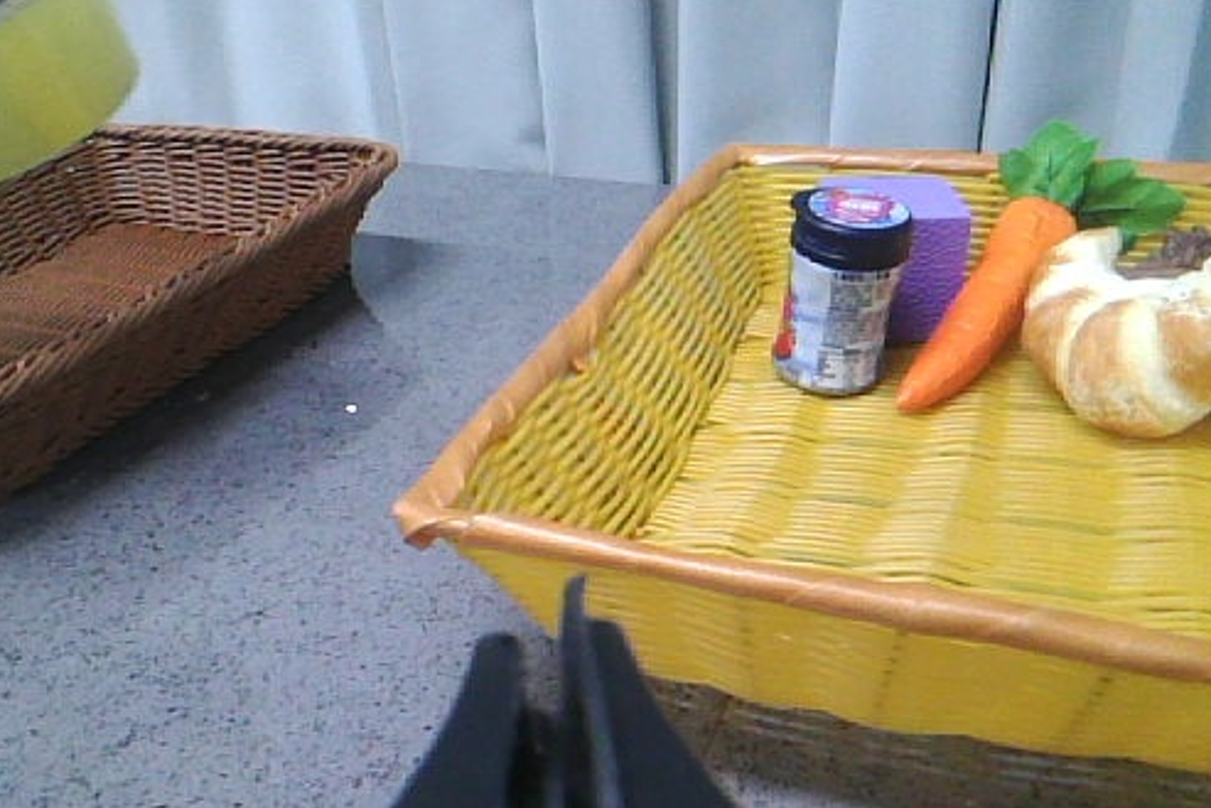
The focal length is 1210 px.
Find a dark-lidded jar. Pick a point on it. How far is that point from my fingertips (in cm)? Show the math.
Where the fingertips would meet: at (561, 723), depth ~ 11.7 cm
Dark-lidded jar: at (851, 234), depth ~ 48.1 cm
Ahead = object depth - fingertip depth = 48.1 - 11.7 = 36.4 cm
Right of the fingertips ~ 12.4 cm
Down from the fingertips ~ -9.4 cm
Straight-line distance = sqrt(ahead**2 + right**2 + down**2) = sqrt(36.4**2 + 12.4**2 + (-9.4)**2) = 39.6 cm
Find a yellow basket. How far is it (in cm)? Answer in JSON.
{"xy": [988, 568], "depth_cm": 40.4}
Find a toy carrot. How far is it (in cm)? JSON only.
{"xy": [1064, 192], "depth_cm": 56.7}
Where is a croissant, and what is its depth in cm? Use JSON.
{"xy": [1140, 352], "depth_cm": 45.4}
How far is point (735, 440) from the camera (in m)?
0.49
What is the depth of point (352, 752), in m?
0.36
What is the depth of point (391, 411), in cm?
54.7
